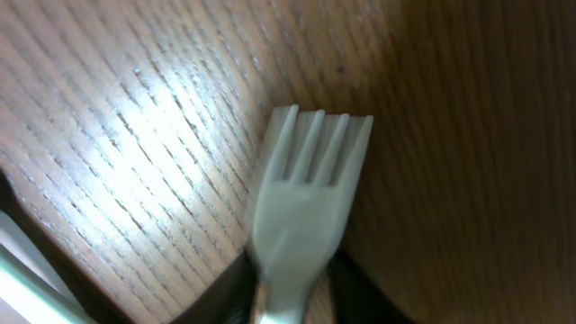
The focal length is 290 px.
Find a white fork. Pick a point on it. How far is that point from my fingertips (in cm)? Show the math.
Where the fingertips would meet: pixel (287, 265), depth: about 9.5 cm
White fork: pixel (310, 175), depth: about 7.6 cm
Forward = object depth - fingertip depth = 7.6 - 9.5 = -1.9 cm
Right of the fingertips: about 0.6 cm
Down from the fingertips: about -3.0 cm
Straight-line distance = sqrt(forward^2 + right^2 + down^2) = sqrt((-1.9)^2 + 0.6^2 + (-3.0)^2) = 3.6 cm
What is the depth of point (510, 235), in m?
0.09
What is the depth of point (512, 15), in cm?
6.4
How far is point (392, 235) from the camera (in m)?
0.09
